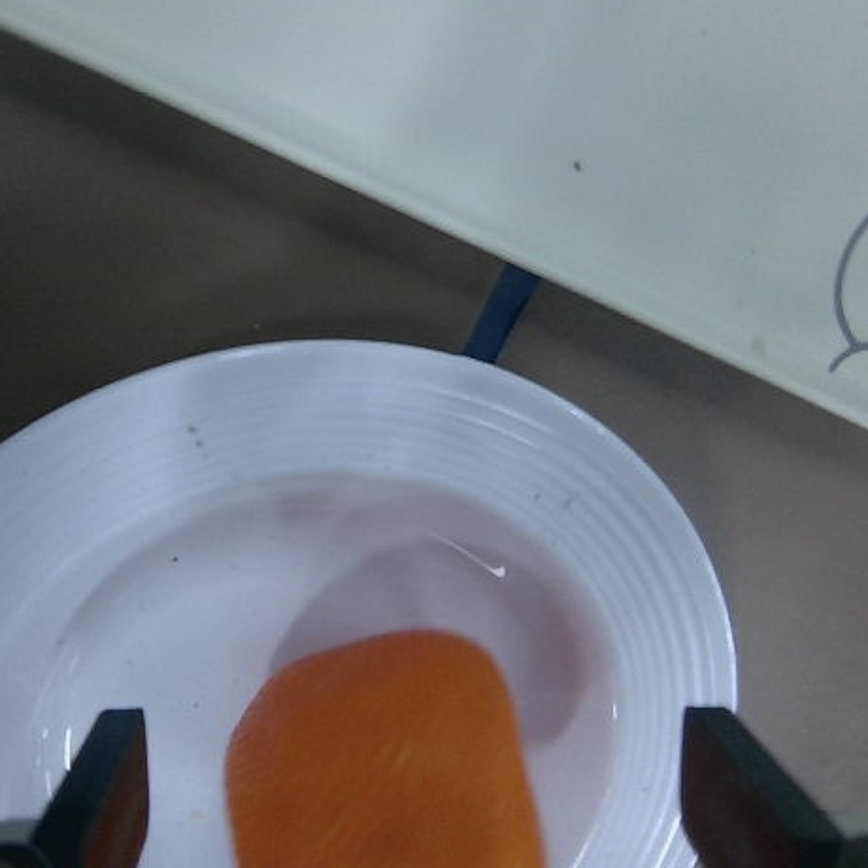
How far in front of the tool tip does the plate @ column 229, row 514 sit along the tool axis, ignoring sideways offset?
A: 3.1 in B: 6.2 in C: 1.6 in
Answer: C
Would a move to the left bring the gripper in line with the plate @ column 229, row 514?
A: Yes B: No
Answer: A
